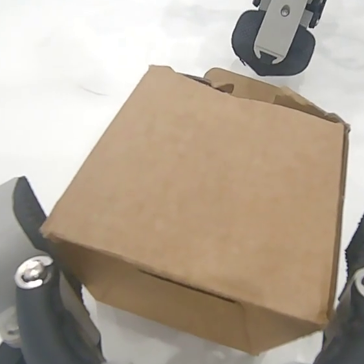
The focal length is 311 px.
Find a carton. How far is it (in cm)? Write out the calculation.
Pixel: (214, 191)
Opposite edges: (86, 159), (340, 245)
Span in the image = √((340 - 86)² + (245 - 159)²) = 268 px
Actual span ≈ 8.0 cm
Depth = focal length × actual span / span in the image = 311 × 8.0 / 268 = 9.3 cm
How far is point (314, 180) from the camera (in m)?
0.101
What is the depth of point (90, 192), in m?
0.089
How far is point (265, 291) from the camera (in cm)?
7.8
